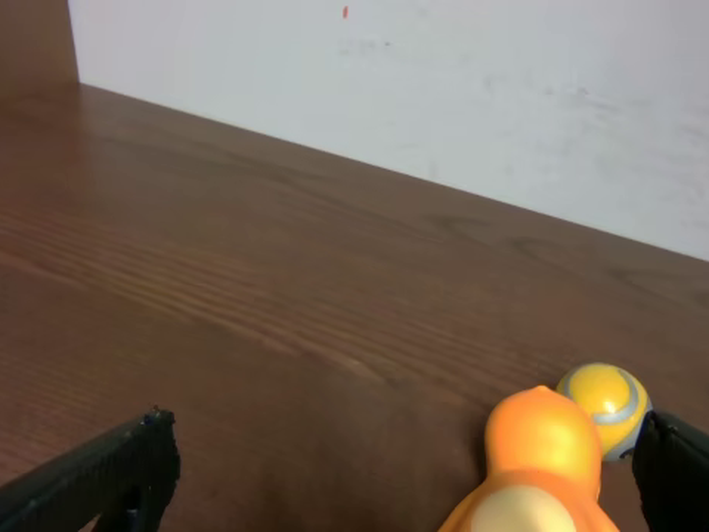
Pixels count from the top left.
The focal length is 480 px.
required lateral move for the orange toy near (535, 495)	right
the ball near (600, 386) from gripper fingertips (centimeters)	23
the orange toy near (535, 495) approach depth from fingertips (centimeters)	7
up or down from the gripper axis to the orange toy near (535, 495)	down
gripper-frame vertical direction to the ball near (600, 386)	down
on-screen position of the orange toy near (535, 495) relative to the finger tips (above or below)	below
